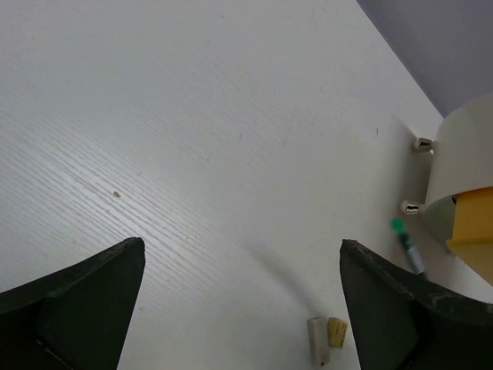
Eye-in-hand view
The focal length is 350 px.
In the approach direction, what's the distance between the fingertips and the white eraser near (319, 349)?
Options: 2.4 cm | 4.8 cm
4.8 cm
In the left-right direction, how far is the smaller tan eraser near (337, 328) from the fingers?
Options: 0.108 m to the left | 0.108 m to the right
0.108 m to the right
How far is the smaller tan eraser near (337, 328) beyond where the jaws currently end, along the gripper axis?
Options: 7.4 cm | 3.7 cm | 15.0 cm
7.4 cm
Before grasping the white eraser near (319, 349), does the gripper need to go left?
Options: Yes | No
No
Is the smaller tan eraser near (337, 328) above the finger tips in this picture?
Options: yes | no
no
